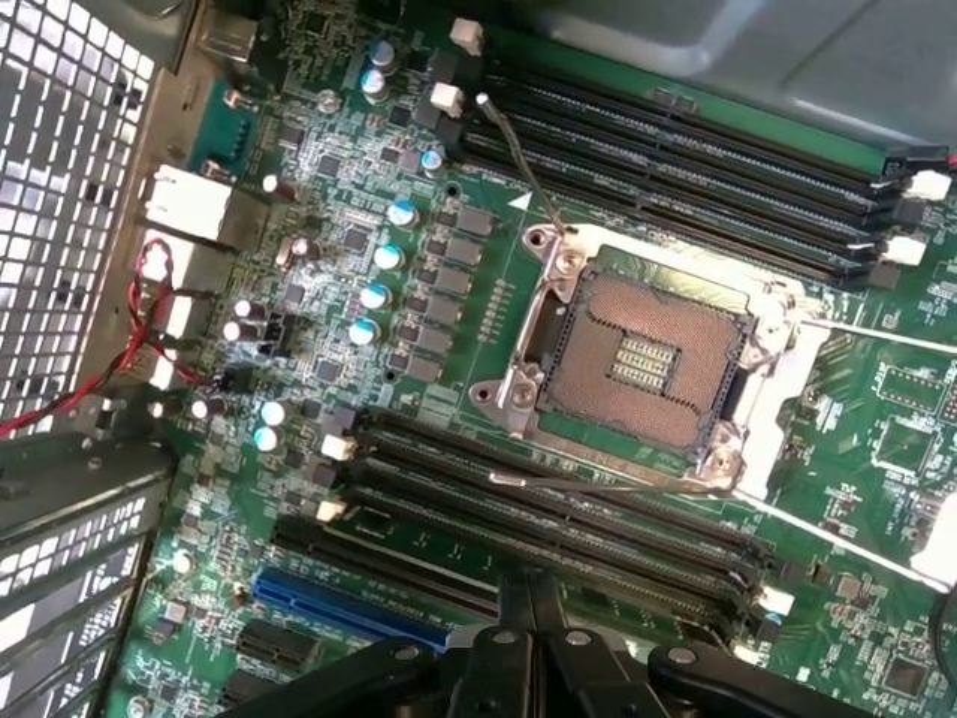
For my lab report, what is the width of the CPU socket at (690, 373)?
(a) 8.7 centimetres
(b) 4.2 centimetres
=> a
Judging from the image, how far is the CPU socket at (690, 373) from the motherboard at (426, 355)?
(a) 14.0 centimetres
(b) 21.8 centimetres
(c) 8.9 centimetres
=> c
